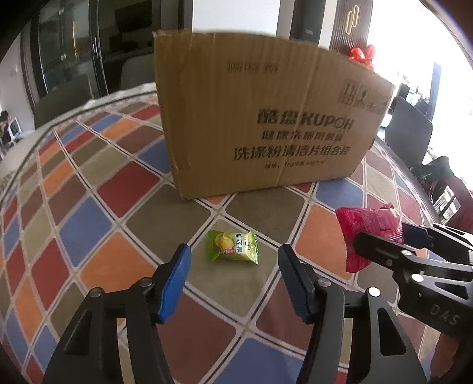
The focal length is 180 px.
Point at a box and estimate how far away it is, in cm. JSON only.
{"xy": [255, 111], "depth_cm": 11.5}
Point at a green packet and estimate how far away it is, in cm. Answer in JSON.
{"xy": [224, 244], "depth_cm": 13.9}
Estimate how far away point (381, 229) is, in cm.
10.6
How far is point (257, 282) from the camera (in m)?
0.136
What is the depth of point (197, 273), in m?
0.138
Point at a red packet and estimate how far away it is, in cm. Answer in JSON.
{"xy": [383, 221], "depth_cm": 10.9}
